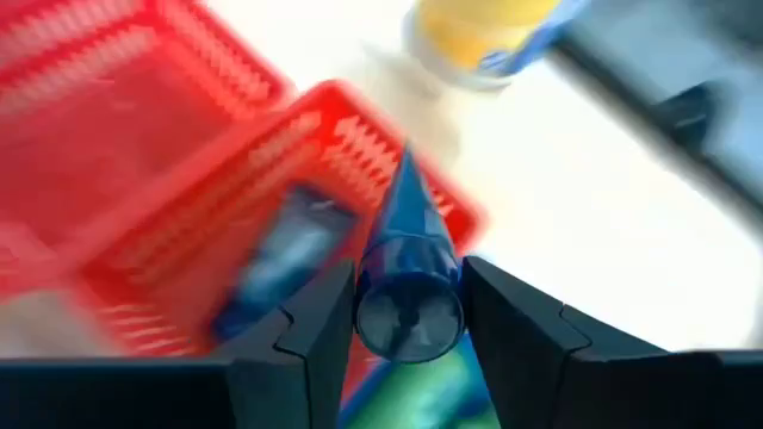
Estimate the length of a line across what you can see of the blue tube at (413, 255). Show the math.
Real size ≈ 2.4 cm
Edges: (362, 262), (453, 251)
Size in pixels = sqrt((453 - 362)^2 + (262 - 251)^2) = 92 px
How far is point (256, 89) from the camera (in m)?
0.214
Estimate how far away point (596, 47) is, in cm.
35.1
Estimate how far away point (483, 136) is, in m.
0.298
